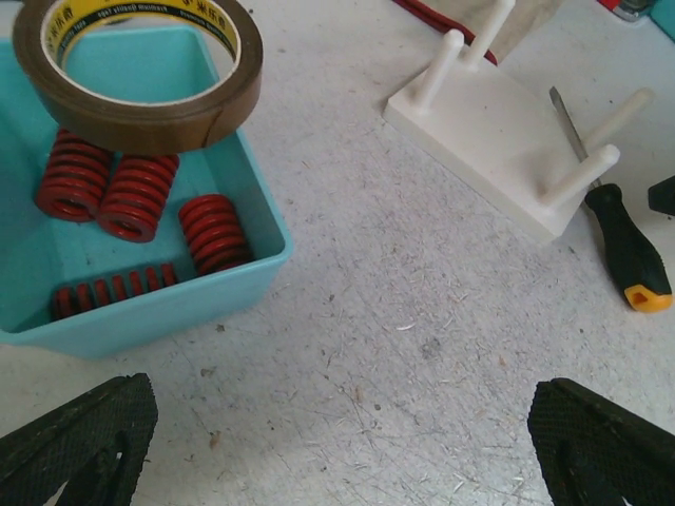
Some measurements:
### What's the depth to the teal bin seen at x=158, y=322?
18 cm

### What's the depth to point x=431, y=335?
25 cm

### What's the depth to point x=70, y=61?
19 cm

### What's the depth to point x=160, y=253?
23 cm

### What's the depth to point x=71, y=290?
19 cm

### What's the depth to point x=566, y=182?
28 cm

